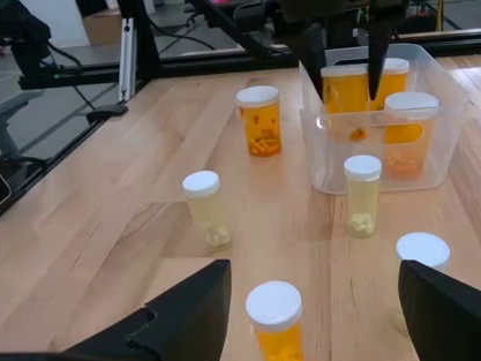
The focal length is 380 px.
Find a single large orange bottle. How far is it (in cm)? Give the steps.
Pixel: (258, 119)
Edges: (257, 85), (260, 156)
Span in the image = √((260 - 257)² + (156 - 85)²) = 71 px
Physical span ≈ 7.4 cm
Distance = focal length × physical span / span in the image = 380 × 7.4 / 71 = 39.6 cm
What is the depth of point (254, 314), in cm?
16.1
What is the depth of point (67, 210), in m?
0.342
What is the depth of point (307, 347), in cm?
21.3
